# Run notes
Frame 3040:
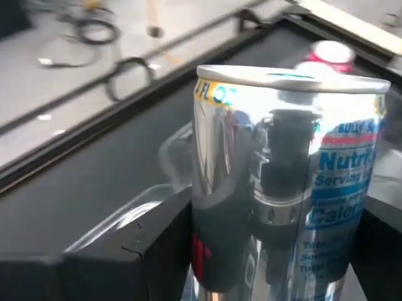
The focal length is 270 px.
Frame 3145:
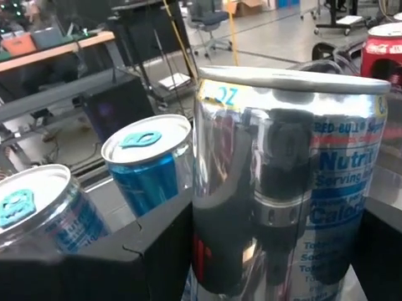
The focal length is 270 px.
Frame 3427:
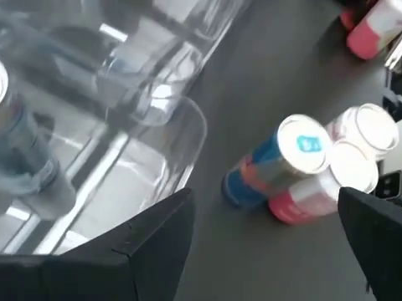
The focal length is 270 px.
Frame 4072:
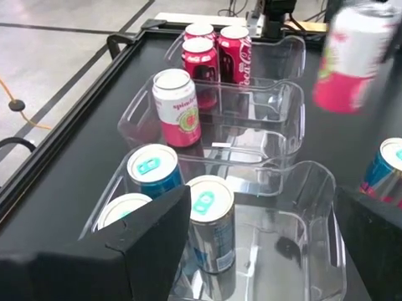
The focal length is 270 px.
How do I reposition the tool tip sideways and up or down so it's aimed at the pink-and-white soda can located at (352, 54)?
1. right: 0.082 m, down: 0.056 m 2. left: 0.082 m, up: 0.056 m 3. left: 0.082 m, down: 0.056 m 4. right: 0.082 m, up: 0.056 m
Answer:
4
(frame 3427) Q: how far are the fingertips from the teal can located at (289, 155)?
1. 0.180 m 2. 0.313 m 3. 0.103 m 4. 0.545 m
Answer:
3
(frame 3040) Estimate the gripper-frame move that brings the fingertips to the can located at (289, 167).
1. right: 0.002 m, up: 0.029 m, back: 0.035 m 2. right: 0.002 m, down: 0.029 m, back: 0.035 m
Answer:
1
